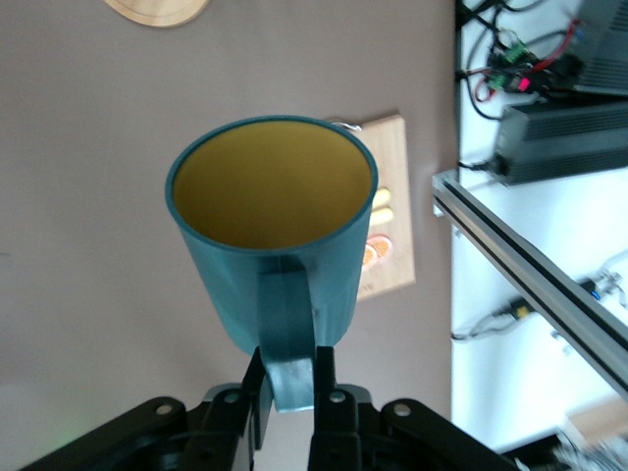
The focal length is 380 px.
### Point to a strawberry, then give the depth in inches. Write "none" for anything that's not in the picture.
none

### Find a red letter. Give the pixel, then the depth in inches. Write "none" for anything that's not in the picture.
none

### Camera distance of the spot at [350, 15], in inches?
18.3

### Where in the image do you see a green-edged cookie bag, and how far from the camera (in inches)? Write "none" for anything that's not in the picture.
none

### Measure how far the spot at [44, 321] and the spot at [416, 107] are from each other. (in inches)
26.4

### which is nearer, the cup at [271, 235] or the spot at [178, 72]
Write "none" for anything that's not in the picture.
cup at [271, 235]

